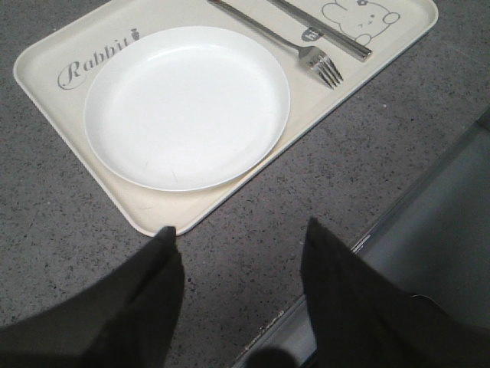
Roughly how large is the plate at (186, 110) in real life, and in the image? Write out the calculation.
Actual size ~ 18.3 cm
Opposite edges: (84, 108), (289, 108)
Apparent size = 289 - 84 = 205 px
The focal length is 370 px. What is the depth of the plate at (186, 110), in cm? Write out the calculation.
Depth = focal length * actual size / apparent size = 370 * 18.3 / 205 = 33.0 cm
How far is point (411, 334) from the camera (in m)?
0.067
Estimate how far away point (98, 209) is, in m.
0.311
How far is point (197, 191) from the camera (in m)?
0.312
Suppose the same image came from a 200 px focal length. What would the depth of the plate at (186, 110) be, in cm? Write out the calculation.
Depth = focal length * actual size / apparent size = 200 * 18.3 / 205 = 17.9 cm
